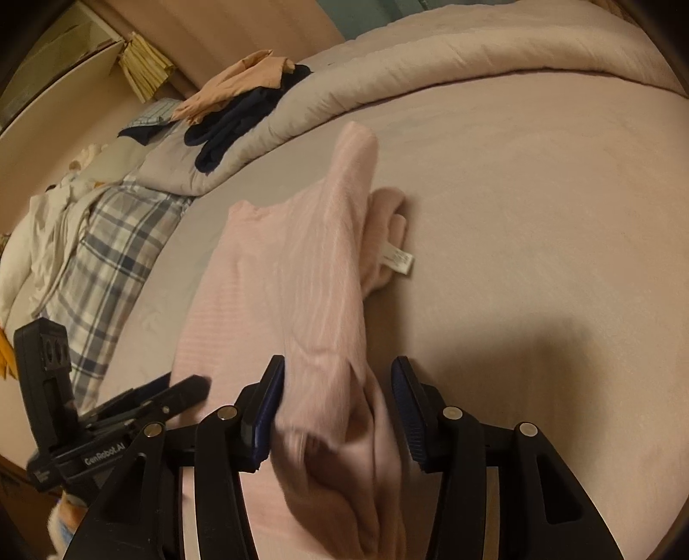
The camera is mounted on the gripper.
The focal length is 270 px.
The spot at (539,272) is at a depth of 114 mm.
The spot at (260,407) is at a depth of 81 mm.
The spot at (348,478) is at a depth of 88 mm.
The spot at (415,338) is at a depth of 136 mm.
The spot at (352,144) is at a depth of 132 mm.
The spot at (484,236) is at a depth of 143 mm.
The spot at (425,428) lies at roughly 70 mm from the camera.
